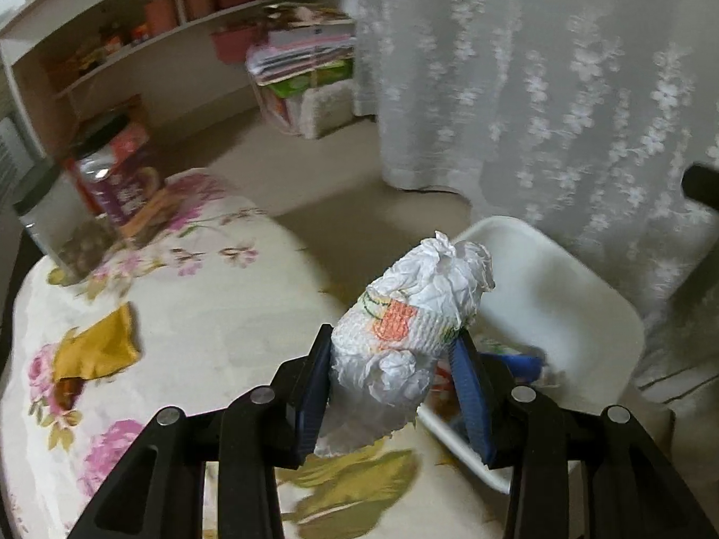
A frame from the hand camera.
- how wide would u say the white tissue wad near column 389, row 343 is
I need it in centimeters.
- 3.4 cm.
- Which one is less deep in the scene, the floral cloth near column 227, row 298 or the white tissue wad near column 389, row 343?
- The white tissue wad.
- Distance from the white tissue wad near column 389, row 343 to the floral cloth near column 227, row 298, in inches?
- 9.9 in.
